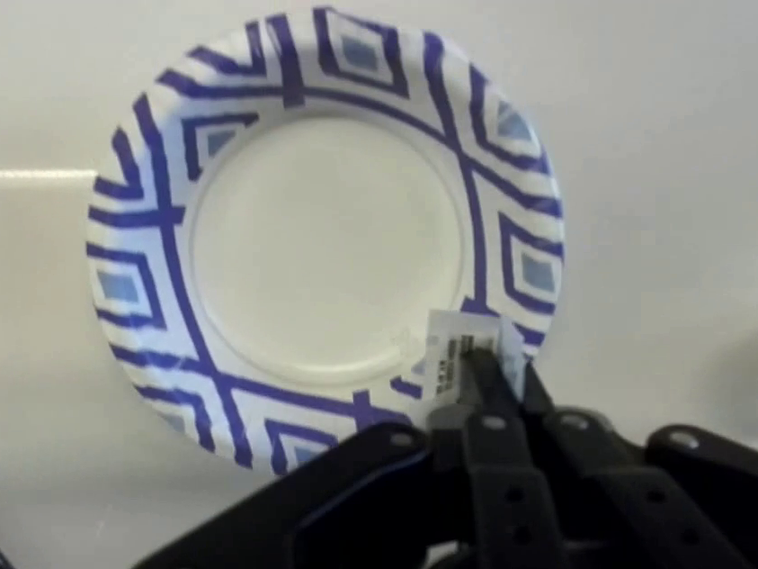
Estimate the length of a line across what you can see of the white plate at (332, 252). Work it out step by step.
Actual span ≈ 14.5 cm
Edges: (104, 330), (533, 130)
Span in pixels = √((533 - 104)² + (330 - 130)²) = 473 px
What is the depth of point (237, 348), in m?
0.24
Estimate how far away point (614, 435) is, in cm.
12.4
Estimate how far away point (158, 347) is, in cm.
21.6
